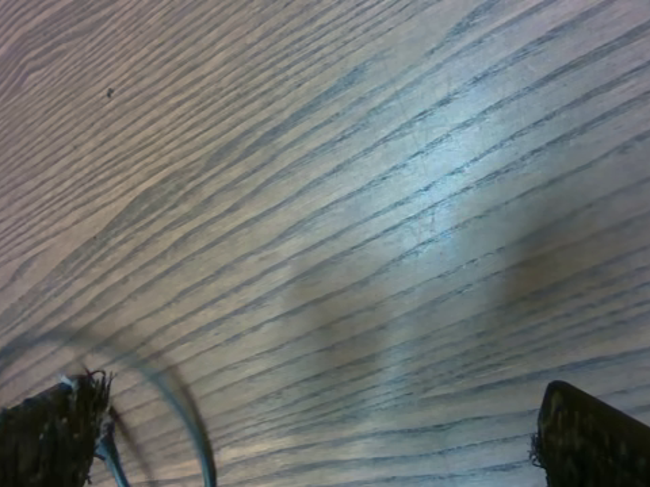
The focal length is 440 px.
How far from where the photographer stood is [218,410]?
0.626ft

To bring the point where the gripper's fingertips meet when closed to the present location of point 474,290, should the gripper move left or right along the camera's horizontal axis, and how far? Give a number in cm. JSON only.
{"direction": "right", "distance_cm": 5.1}

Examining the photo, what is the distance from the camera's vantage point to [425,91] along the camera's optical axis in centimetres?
15.2

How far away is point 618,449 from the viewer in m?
0.070

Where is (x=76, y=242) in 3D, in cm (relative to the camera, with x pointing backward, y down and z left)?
(-21.4, 0.0, 12.1)

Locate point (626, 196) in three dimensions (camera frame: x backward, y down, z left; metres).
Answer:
(-0.133, -0.014, -0.093)

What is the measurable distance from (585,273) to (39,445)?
148mm

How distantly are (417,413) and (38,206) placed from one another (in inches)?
8.09

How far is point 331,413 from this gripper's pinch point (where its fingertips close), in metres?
0.084

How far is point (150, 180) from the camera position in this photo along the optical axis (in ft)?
0.642

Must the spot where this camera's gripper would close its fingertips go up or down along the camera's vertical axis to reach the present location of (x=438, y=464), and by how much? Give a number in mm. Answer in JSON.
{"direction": "down", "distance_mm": 46}

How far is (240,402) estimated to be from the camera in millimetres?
187

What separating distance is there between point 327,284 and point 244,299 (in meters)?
0.037

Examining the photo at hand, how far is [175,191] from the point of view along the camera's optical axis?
192 mm

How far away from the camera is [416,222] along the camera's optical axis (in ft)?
0.512

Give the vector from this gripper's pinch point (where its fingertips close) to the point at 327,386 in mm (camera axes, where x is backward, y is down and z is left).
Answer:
(-77, 22, 0)

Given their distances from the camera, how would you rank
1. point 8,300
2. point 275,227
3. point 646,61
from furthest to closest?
point 8,300 → point 275,227 → point 646,61

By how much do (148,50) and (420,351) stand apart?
0.170 m

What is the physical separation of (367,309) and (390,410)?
0.128ft

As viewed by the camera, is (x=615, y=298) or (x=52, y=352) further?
(x=52, y=352)

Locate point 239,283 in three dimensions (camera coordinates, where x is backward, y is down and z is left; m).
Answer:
(-0.183, 0.017, 0.036)

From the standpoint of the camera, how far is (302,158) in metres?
0.170

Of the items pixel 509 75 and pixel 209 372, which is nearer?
pixel 509 75

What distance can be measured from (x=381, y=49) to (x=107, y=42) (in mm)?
129

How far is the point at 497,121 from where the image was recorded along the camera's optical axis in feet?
0.475

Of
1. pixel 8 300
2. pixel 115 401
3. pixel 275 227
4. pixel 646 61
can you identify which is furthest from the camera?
pixel 8 300

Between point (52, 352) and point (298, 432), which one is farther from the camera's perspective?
point (52, 352)
